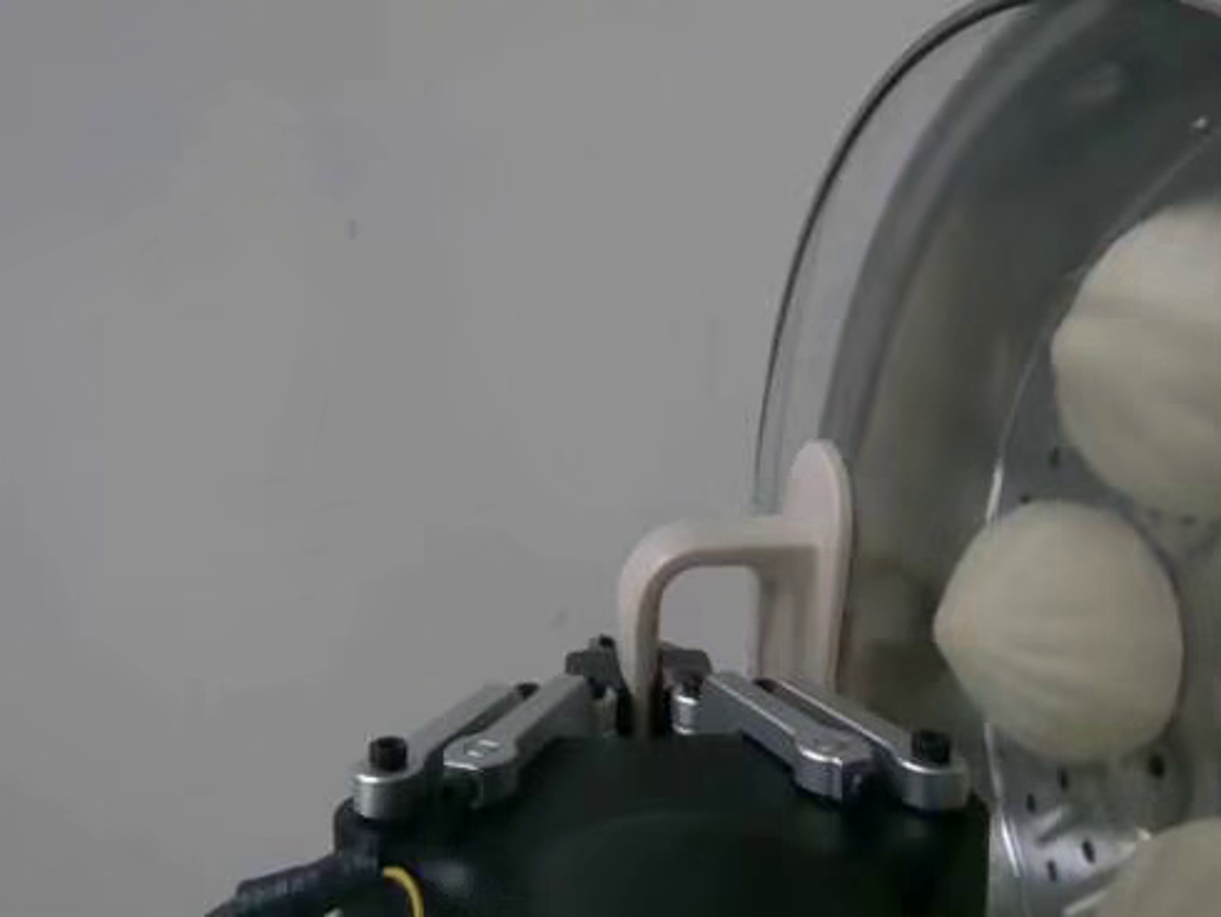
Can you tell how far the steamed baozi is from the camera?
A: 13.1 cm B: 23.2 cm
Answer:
B
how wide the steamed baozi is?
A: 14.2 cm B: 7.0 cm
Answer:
B
